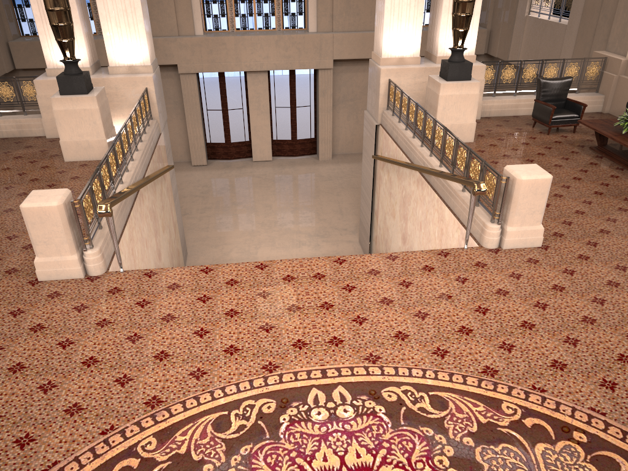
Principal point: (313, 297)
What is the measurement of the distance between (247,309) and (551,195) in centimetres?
457

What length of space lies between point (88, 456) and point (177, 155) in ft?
49.2

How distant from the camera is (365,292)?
5200 mm

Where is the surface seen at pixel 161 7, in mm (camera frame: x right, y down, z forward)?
(-4133, -7877, 14652)

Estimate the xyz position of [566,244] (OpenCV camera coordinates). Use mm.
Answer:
(2801, -590, 5997)

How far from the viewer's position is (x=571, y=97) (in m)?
10.4

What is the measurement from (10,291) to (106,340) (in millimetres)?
1423

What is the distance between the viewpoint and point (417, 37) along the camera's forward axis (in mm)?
9604

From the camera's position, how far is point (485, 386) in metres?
4.11

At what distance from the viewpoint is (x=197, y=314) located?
4920 mm

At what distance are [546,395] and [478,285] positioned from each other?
5.03 ft

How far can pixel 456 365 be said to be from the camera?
4.30m

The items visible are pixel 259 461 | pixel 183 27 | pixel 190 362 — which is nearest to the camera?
pixel 259 461

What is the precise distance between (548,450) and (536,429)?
185 millimetres

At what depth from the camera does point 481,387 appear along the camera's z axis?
4.09 m

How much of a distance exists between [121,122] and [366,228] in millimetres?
5202

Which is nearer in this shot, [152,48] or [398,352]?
[398,352]

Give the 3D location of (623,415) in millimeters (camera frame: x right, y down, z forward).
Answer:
(2191, 835, 3827)

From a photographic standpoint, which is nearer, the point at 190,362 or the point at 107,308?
the point at 190,362

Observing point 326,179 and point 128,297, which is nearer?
point 128,297

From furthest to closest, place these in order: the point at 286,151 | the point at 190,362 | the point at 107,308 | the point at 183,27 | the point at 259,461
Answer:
the point at 286,151 > the point at 183,27 > the point at 107,308 > the point at 190,362 > the point at 259,461

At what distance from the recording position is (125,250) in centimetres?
636

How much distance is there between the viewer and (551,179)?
5.55 metres
